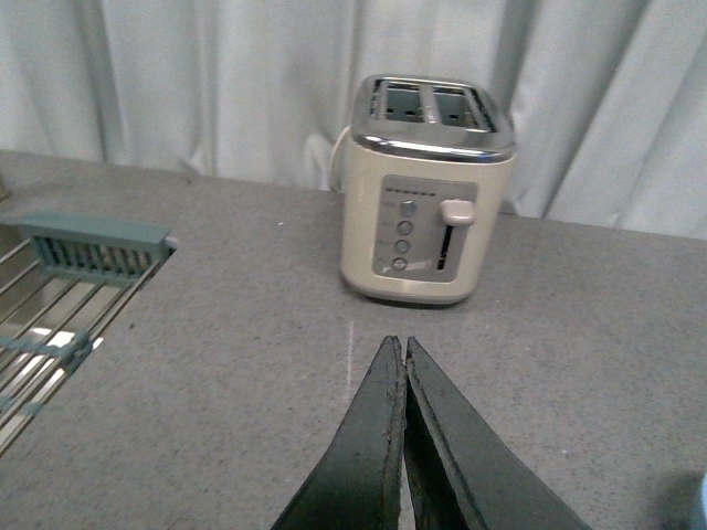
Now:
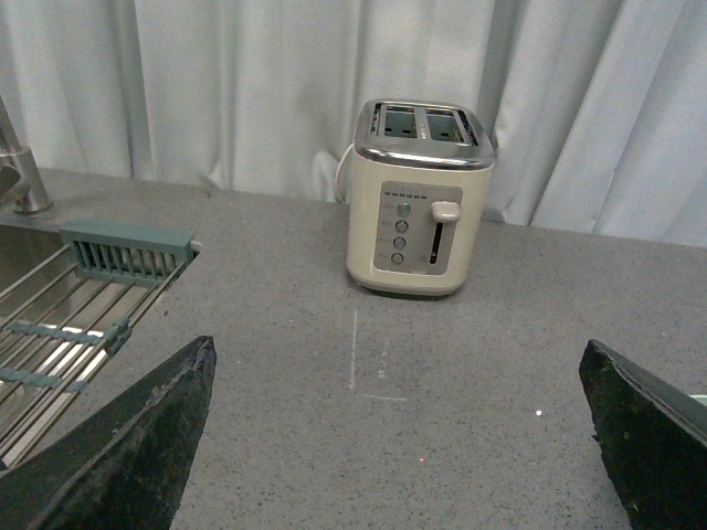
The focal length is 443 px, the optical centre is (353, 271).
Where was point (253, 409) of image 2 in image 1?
[228, 450]
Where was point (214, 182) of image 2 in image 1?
[195, 167]
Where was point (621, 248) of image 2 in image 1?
[646, 245]
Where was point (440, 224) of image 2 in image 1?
[450, 227]
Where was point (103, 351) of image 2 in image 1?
[60, 369]
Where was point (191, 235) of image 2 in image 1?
[167, 230]
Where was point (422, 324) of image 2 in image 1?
[427, 338]
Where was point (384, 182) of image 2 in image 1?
[386, 177]
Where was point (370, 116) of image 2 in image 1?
[369, 95]
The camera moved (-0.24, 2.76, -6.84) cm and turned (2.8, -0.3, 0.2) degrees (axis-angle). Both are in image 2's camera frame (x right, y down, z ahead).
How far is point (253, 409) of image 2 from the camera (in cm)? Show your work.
Match in image 1: (228, 450)
Lens distortion: small
With the camera's turn undone = (228, 450) rotated by (-2.8, 0.3, -0.2) degrees = (229, 476)
Parallax in y = 476 − 409 = 67 px
Pixels from centre = 476 − 271 = 205 px
Depth = (focal length × move down − pixels from centre × move ahead) / parallax = (443 × 2.76 − 205 × (-6.84)) / 67 = (1222.68 − (-1402.2)) / 67 = 2624.88 / 67 = 39.2 cm
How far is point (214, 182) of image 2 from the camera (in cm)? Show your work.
Match in image 1: (195, 167)
Lens distortion: small
With the camera's turn undone = (195, 167) rotated by (-2.8, 0.3, -0.2) degrees = (199, 190)
Parallax in x = 199 − 214 = -15 px
Pixels from centre = 199 − 353 = -154 px
Depth = (focal length × move right − pixels from centre × move ahead) / parallax = (443 × (-0.24) − (-154) × (-6.84)) / (-15) = (-106.32 − 1053.36) / (-15) = -1159.68 / (-15) = 77.3 cm
